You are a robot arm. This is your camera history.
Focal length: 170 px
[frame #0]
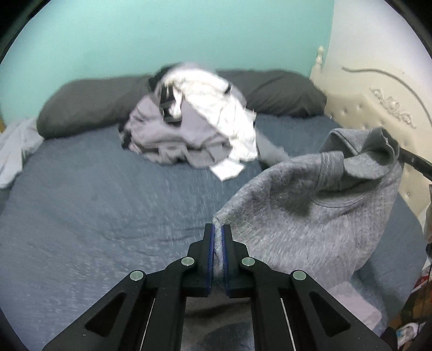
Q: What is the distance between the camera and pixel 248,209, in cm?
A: 13
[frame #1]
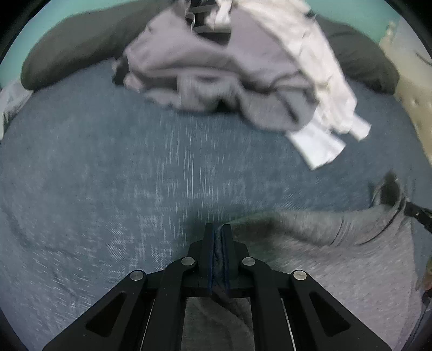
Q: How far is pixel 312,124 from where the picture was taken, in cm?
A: 23
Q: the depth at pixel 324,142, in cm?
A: 21
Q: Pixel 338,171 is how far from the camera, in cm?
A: 20
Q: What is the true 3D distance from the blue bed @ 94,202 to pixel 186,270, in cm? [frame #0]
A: 45
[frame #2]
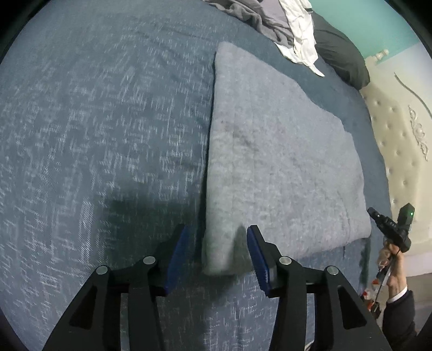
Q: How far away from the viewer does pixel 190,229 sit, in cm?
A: 14
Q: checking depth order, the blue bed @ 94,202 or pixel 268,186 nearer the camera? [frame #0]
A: pixel 268,186
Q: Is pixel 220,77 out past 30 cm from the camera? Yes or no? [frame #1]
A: no
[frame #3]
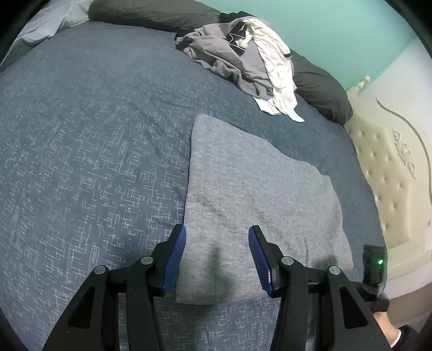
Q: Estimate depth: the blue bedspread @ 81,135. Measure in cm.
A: 19
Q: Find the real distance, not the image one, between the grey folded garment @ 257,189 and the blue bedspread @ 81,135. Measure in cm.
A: 31
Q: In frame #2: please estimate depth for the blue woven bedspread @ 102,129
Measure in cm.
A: 12
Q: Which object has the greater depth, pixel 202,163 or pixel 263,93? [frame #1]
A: pixel 263,93
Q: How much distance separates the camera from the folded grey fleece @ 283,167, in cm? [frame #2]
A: 19
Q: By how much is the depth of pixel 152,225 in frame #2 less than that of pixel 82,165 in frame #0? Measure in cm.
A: 34
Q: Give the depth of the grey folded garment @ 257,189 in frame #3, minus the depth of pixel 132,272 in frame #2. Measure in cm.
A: 22
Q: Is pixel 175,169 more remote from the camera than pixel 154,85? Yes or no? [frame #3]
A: no
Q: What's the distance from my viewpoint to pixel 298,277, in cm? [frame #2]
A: 6
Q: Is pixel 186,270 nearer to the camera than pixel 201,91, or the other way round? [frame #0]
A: pixel 186,270
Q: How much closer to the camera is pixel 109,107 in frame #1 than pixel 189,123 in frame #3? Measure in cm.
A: 8
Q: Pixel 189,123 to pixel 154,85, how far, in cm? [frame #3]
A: 14
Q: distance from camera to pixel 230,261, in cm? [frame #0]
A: 8
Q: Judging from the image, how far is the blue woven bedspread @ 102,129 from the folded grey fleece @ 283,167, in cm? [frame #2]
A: 20
